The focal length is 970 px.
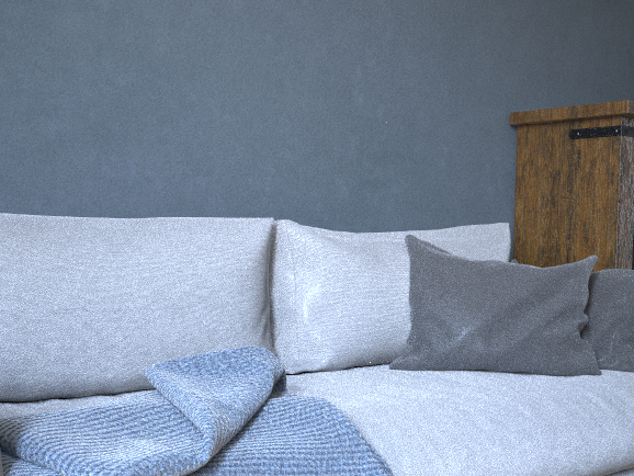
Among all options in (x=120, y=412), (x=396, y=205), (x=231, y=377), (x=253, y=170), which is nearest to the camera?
(x=120, y=412)

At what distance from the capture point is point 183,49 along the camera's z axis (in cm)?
251

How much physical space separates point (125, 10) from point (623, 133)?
5.09ft

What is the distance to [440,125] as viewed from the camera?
123 inches

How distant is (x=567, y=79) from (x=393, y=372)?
1631mm

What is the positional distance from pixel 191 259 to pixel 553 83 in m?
1.86

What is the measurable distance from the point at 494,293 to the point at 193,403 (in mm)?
1049

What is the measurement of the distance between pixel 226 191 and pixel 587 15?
172 centimetres

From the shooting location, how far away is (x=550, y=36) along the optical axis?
346 cm

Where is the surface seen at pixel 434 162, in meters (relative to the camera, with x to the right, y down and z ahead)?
(0.37, -0.24, 3.11)

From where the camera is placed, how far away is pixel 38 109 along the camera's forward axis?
2266 millimetres

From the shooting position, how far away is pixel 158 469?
134cm

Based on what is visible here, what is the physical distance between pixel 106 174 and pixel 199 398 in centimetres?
96

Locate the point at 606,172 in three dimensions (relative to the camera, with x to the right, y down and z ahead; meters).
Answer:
(0.90, -0.20, 3.06)

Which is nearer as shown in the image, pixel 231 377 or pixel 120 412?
pixel 120 412

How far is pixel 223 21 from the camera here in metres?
2.59

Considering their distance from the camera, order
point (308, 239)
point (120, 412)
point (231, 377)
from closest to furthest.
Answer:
point (120, 412), point (231, 377), point (308, 239)

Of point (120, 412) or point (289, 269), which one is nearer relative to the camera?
point (120, 412)

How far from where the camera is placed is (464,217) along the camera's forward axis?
3.20 metres

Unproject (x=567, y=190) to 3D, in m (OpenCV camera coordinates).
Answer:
(0.81, -0.15, 3.17)

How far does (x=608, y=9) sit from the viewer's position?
3681 millimetres

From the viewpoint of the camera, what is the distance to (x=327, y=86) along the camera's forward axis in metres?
2.82

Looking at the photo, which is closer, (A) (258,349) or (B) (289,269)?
(A) (258,349)
